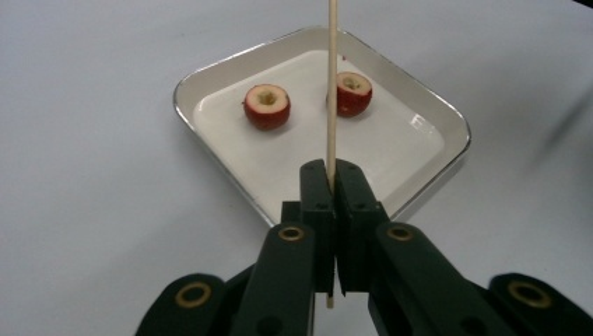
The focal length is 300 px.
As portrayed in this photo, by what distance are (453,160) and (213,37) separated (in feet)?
0.674

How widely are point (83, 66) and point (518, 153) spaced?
0.317 m

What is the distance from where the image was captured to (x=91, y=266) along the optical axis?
0.141 m

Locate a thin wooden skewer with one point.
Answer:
[332, 90]

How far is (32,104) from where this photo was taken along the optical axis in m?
0.192

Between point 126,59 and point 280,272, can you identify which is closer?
point 280,272

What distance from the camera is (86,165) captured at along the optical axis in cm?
17.1

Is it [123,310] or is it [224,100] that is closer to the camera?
[123,310]

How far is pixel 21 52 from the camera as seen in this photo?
0.218m

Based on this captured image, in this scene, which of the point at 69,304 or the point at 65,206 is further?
the point at 65,206

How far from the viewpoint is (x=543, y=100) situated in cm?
25.1

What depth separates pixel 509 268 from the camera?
0.164 m

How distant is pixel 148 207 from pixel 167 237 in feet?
0.068

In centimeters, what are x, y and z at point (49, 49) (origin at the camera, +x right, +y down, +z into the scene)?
(-18.3, -8.8, 22.2)

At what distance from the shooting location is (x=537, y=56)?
0.944 ft

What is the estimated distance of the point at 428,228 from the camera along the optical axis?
0.172 metres

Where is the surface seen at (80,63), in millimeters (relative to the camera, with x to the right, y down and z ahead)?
(-156, -76, 218)

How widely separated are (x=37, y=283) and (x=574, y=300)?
26.2 centimetres
